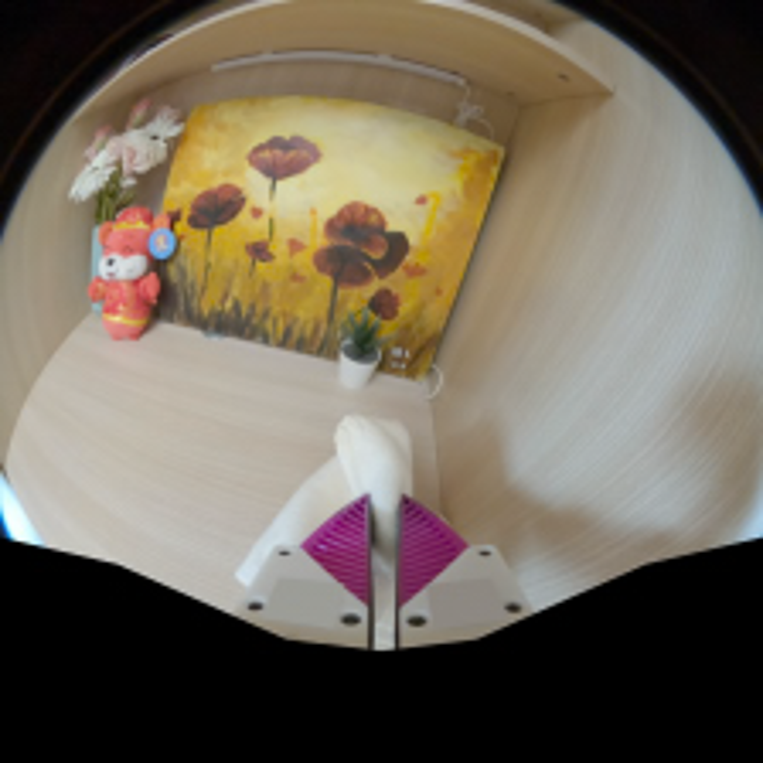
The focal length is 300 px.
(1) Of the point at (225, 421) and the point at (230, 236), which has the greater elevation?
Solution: the point at (230, 236)
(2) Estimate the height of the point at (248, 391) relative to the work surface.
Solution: 0 millimetres
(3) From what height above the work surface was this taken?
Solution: 304 millimetres
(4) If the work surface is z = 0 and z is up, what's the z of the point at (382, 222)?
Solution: 223 millimetres
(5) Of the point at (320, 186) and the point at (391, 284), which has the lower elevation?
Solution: the point at (391, 284)
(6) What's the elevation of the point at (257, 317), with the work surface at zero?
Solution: 49 millimetres
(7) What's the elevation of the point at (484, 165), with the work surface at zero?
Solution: 348 millimetres
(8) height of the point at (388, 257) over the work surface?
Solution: 178 millimetres
